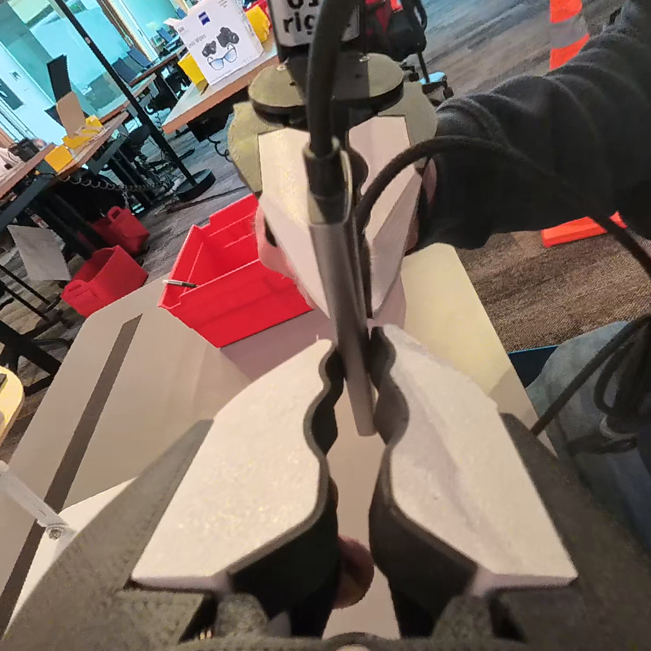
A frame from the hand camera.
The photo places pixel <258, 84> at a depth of 22.0 centimeters.
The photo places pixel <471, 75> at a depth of 286.7 centimeters.
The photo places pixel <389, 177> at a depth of 16.5 centimeters.
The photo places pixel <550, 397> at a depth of 39.9 centimeters.
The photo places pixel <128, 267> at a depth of 298.9 centimeters.
